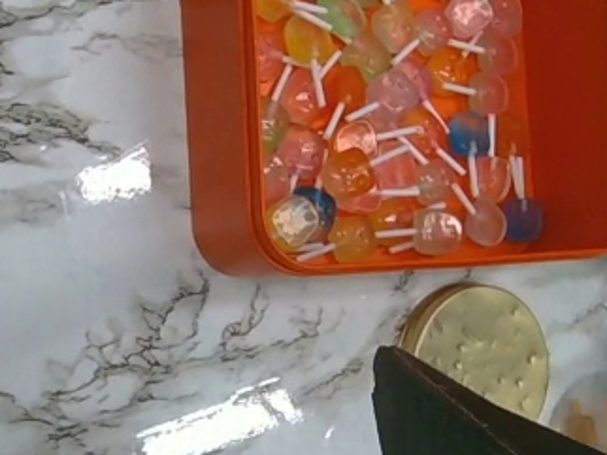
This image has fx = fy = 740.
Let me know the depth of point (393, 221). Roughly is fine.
34 centimetres
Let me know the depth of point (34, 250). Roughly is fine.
27 centimetres
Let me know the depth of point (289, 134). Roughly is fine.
32 centimetres
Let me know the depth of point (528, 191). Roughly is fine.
38 centimetres
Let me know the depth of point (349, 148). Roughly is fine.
33 centimetres
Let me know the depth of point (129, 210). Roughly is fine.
29 centimetres
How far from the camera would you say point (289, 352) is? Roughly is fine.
32 centimetres
